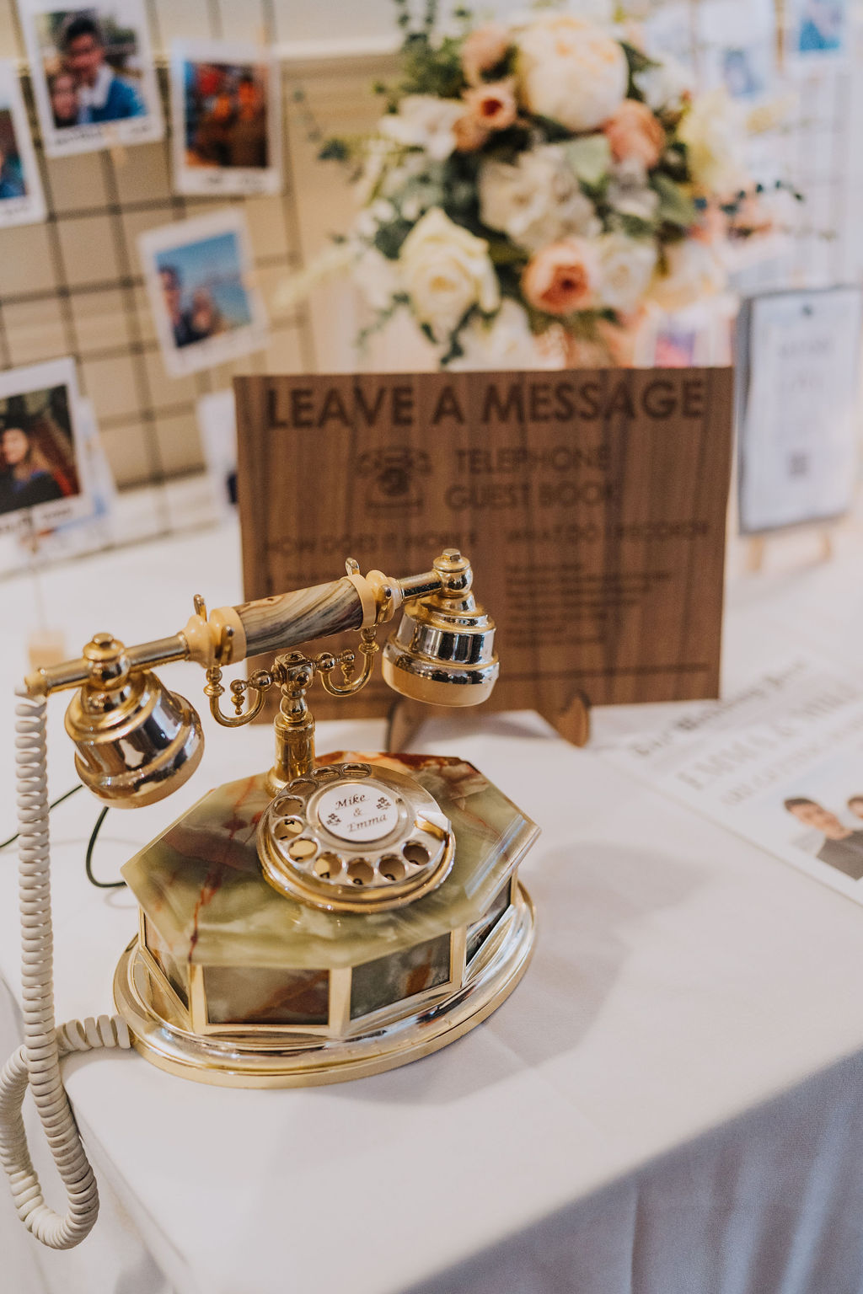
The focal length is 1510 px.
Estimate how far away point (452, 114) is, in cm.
107.5
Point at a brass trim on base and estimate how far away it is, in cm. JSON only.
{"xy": [324, 1050], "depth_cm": 70.0}
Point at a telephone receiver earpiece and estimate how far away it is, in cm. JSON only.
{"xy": [444, 644], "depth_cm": 73.7}
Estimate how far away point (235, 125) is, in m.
1.22
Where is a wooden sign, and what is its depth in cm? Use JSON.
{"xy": [515, 509], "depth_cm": 93.6}
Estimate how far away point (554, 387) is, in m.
0.92
